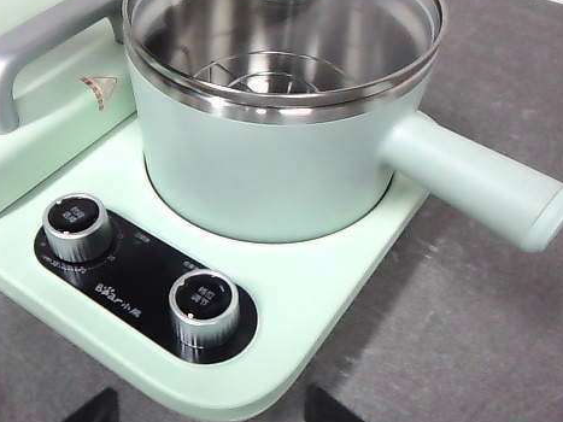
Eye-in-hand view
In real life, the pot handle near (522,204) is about 82 millimeters long.
